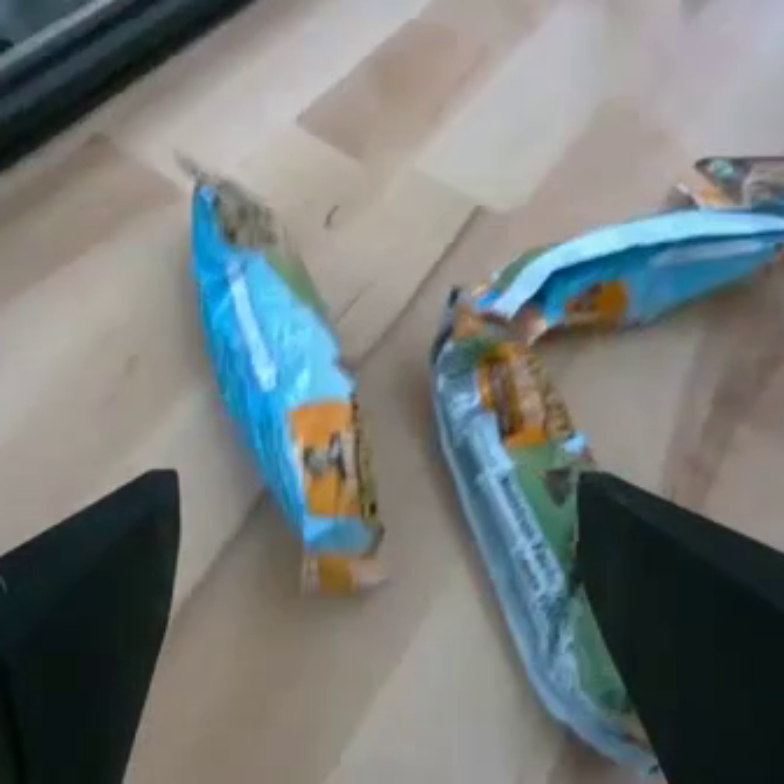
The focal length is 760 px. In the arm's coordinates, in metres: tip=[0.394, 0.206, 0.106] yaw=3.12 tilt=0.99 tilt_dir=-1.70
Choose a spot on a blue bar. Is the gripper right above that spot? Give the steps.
Blue bar: pixel (285, 388)
Spot straight below the gripper: (291, 671)
Offset right in the picture ≈ -0.006 m
Offset up in the picture ≈ 0.061 m
Picture right, in the arm's axes = (cos(yaw), sin(yaw)) = (cos(3.12), sin(3.12)) = (-1.000, 0.022)
Picture up, in the arm's axes = (-sin(yaw), cos(yaw)) = (-0.022, -1.000)
Move = offset right · picture right + offset up · picture up = -0.006 · (-1.000, 0.022) + 0.061 · (-0.022, -1.000) = (0.005, -0.061) m
Goal = tip + move = (0.394, 0.206) + (0.005, -0.061) = (0.399, 0.145) m
Distance to move = √(0.005² + (-0.061)²) = 0.061 m
Lined up (within 0.02 m)? 0.061 ≥ 0.02, so no
